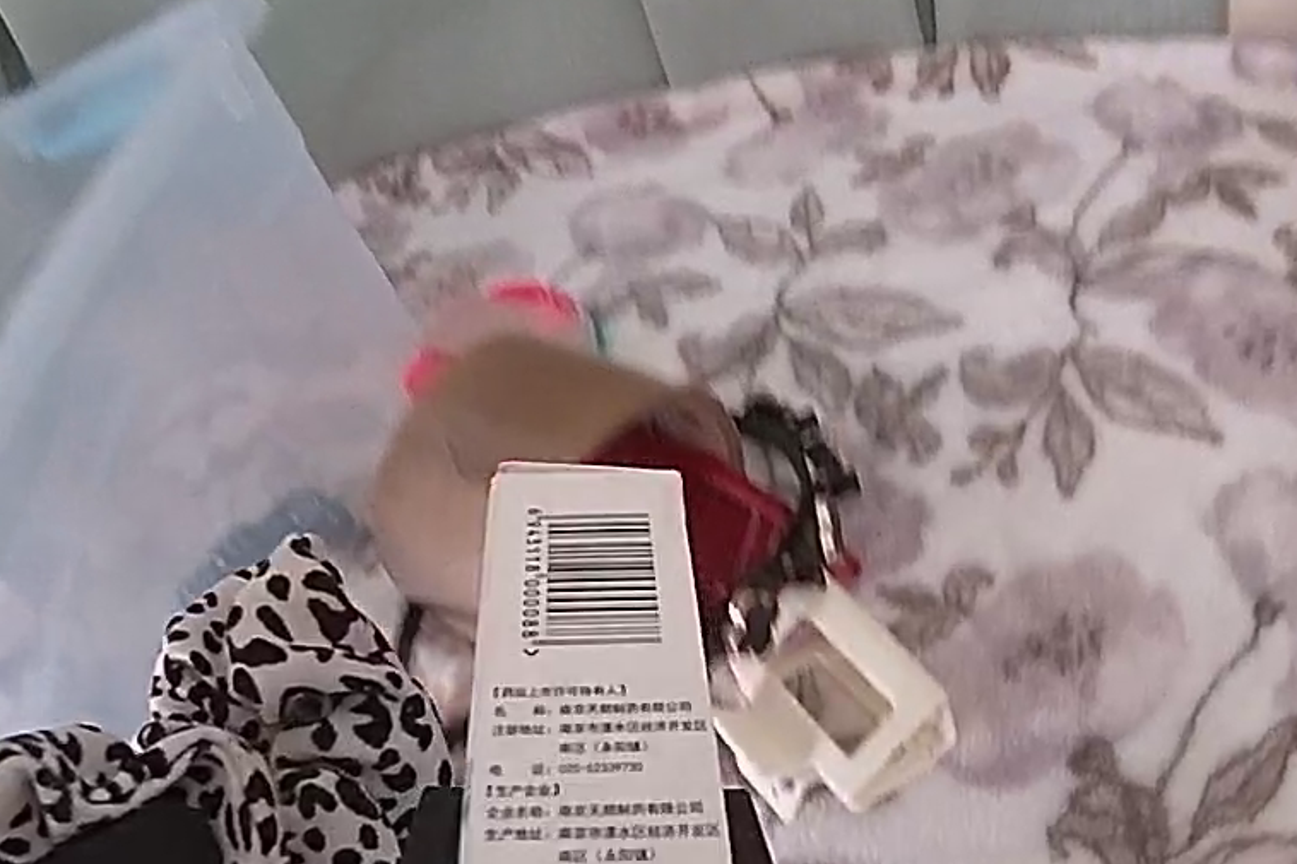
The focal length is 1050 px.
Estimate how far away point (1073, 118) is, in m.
0.348
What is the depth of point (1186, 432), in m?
0.263
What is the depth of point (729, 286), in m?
0.367
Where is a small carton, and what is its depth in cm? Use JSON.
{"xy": [596, 859], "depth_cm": 9.1}
